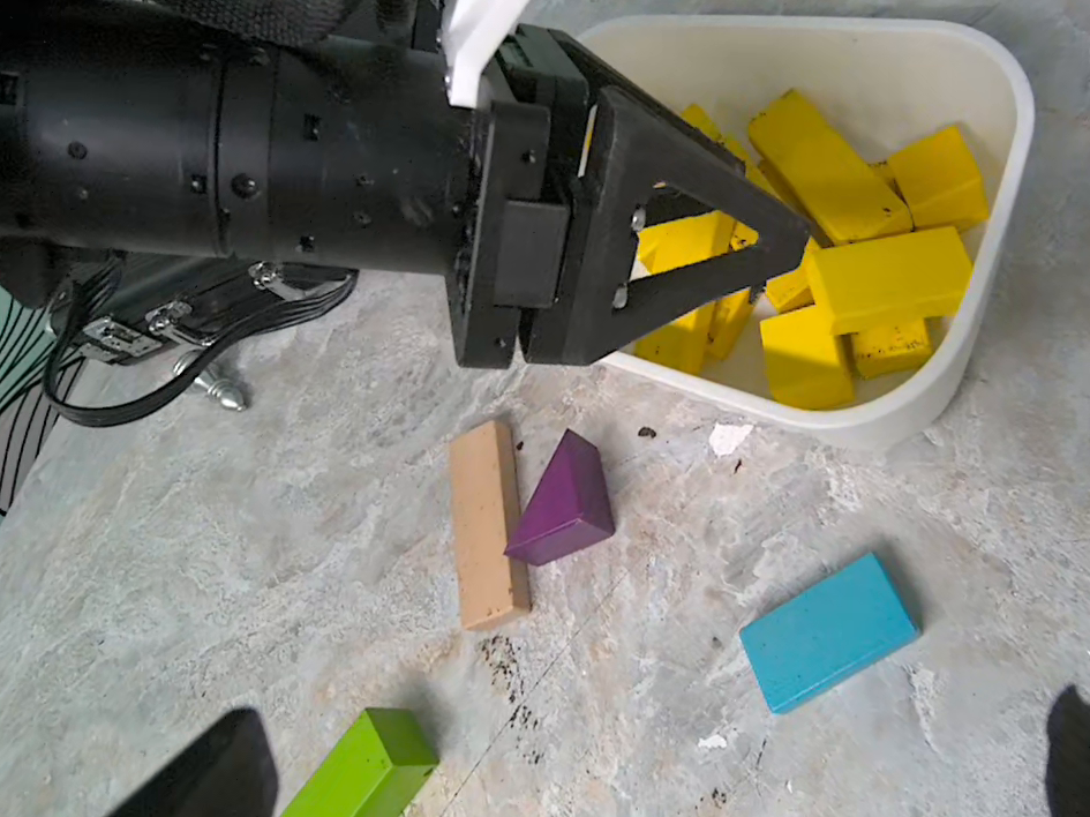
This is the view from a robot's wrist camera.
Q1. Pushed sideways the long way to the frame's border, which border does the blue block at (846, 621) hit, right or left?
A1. left

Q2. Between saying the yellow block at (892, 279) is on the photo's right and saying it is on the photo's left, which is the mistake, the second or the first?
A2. the second

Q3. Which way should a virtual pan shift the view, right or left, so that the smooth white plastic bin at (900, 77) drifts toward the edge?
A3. left

